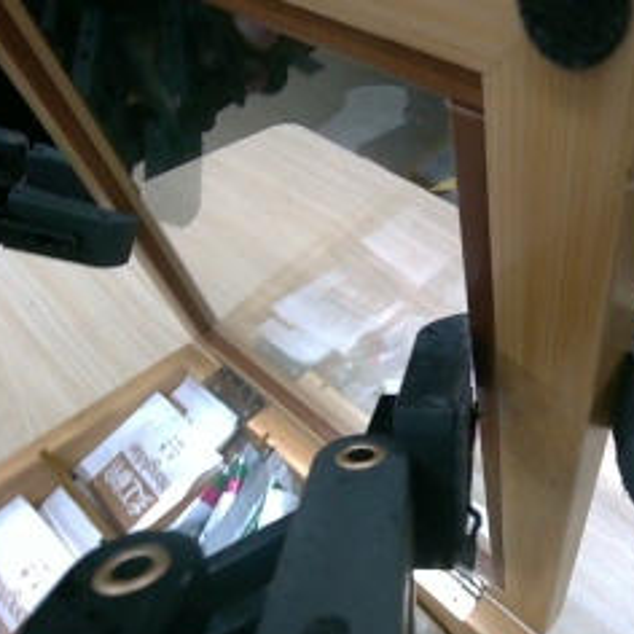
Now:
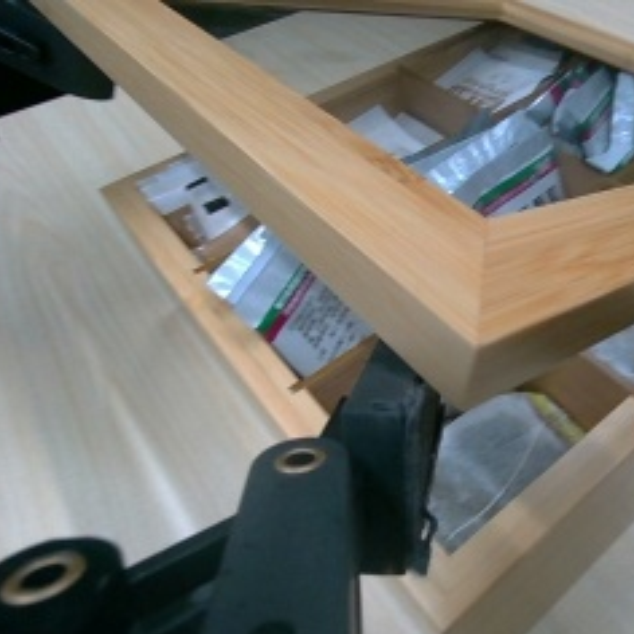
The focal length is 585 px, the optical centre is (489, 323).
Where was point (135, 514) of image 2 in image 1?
out of view
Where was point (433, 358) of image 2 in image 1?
moved
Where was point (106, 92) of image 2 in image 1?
moved
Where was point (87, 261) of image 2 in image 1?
out of view
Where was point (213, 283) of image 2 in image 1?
out of view
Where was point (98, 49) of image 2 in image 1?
out of view
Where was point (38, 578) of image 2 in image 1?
on the gripper
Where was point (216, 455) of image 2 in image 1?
out of view
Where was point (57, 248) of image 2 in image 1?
out of view
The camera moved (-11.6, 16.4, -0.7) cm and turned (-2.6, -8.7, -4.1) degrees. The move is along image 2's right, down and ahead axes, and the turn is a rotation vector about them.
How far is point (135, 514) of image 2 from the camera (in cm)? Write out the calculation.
Same point in image 1: out of view, so can't triangulate
Depth ~ 22.6 cm
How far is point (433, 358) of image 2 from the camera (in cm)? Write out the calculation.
Same point in image 1: it moved, so can't triangulate
Depth ~ 8.0 cm
